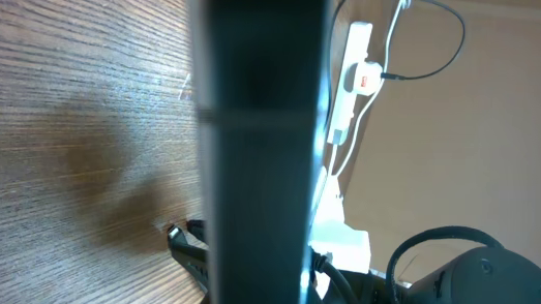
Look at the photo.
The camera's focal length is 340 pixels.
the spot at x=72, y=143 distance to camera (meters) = 0.15
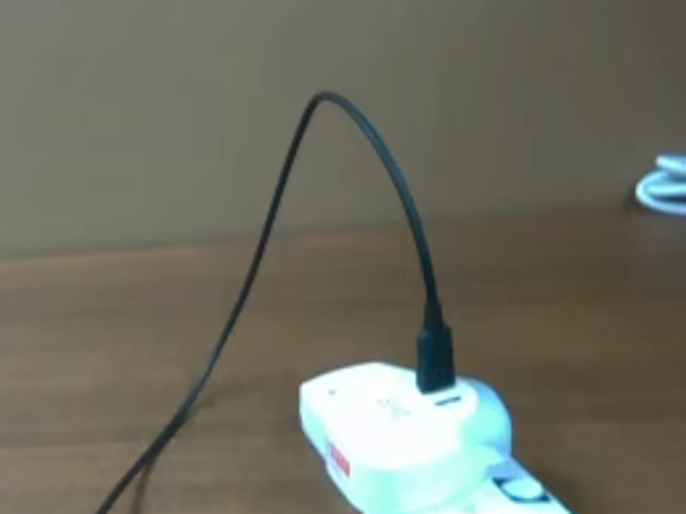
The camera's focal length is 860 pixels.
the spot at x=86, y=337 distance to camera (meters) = 0.50
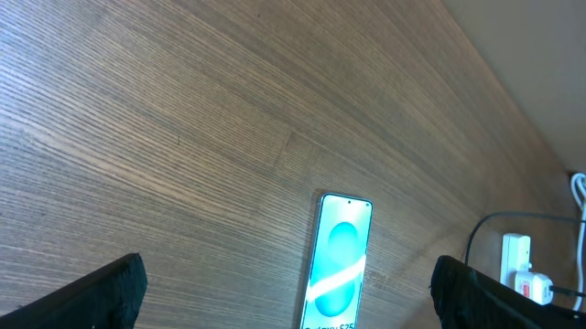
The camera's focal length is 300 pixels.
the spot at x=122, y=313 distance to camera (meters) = 0.08
